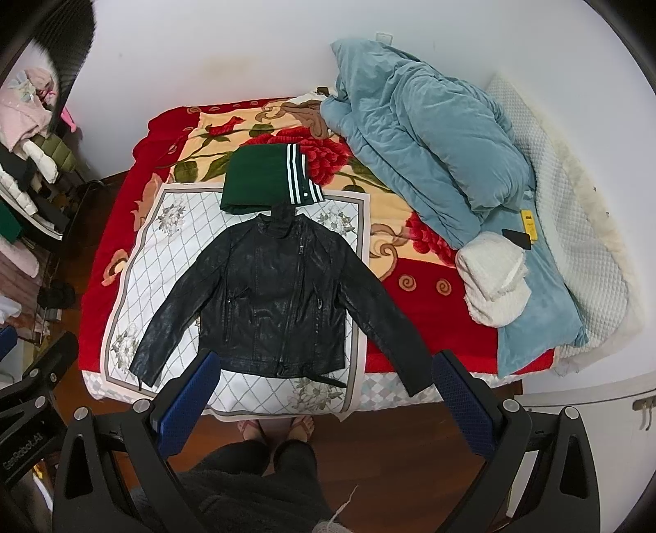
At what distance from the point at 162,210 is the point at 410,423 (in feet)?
4.847

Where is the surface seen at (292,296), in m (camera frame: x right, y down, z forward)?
(-0.096, 0.048, 0.708)

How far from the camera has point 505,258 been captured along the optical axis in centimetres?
71.3

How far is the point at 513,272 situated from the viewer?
689 mm

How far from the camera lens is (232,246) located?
76.4 centimetres

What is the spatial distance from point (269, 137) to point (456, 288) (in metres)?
1.006

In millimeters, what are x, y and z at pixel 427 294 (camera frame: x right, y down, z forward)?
(324, 51, 764)

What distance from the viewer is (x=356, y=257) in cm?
78.0

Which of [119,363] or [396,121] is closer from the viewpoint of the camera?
[119,363]

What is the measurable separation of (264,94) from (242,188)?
805 millimetres

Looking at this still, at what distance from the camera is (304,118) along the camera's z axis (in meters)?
1.041

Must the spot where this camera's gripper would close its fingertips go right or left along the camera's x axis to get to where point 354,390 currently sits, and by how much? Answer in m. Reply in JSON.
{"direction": "right", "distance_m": 0.077}

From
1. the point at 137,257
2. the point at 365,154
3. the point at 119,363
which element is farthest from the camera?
the point at 365,154

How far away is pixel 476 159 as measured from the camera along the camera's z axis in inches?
24.64

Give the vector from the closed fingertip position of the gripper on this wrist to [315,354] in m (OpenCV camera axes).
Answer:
(-0.030, 0.164, 0.522)

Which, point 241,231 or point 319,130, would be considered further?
point 319,130

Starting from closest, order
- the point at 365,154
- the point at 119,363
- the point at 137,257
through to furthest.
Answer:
1. the point at 119,363
2. the point at 137,257
3. the point at 365,154

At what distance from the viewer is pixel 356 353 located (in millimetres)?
663

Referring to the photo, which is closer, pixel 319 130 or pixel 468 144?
pixel 468 144

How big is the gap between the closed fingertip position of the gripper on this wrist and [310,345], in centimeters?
55.5

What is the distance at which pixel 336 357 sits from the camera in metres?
0.652

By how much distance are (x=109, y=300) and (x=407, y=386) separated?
3.385 ft

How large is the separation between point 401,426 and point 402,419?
0.130 ft

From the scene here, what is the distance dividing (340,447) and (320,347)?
2.288 ft

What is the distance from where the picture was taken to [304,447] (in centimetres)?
78.7

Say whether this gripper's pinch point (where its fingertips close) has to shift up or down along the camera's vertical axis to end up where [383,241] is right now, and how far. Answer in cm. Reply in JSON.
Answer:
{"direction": "up", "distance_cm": 16.2}

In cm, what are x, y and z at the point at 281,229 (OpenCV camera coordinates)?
(-14.3, -15.6, 78.2)
